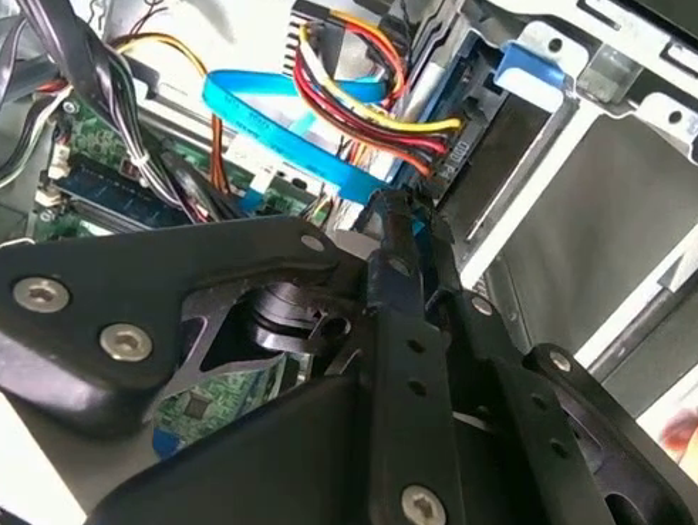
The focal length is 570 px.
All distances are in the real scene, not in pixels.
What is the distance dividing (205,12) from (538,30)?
0.206m

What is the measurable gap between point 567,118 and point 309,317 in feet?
0.285

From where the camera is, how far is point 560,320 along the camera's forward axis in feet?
0.752

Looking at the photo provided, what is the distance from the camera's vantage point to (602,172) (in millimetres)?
243

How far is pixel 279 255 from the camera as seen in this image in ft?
0.339

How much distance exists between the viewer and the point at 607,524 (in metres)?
0.072

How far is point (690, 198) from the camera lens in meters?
0.175

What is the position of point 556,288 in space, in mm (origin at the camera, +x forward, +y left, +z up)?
(243, -90, -11)

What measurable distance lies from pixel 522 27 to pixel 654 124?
4.3 centimetres

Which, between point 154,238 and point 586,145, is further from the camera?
point 586,145

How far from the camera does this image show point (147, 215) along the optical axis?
11.95 inches

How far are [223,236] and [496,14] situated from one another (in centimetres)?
9.2

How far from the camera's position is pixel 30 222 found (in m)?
0.345

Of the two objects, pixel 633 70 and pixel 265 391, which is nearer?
pixel 633 70

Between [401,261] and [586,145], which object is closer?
[401,261]

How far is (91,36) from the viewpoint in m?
0.195

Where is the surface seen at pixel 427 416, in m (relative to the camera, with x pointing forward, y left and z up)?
(0.077, -0.011, -0.021)

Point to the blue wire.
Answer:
(277, 133)
